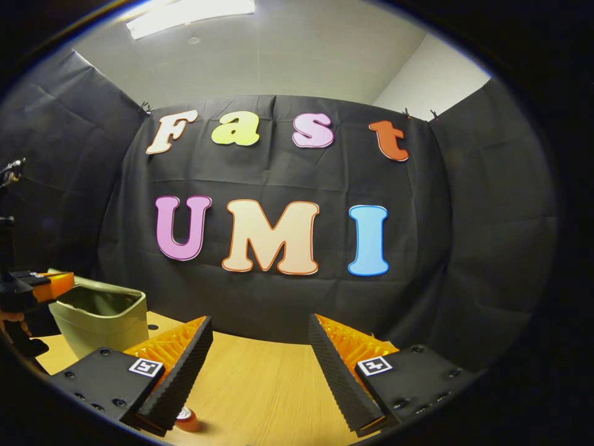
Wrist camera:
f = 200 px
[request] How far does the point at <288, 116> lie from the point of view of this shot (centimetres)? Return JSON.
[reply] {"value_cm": 90.6}
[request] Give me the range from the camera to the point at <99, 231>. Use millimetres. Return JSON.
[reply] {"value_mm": 678}
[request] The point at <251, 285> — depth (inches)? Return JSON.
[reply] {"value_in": 28.5}
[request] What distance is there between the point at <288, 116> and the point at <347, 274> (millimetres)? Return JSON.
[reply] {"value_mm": 904}
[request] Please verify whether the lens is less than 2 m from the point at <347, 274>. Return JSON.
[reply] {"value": true}
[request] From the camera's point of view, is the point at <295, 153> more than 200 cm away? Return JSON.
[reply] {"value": false}
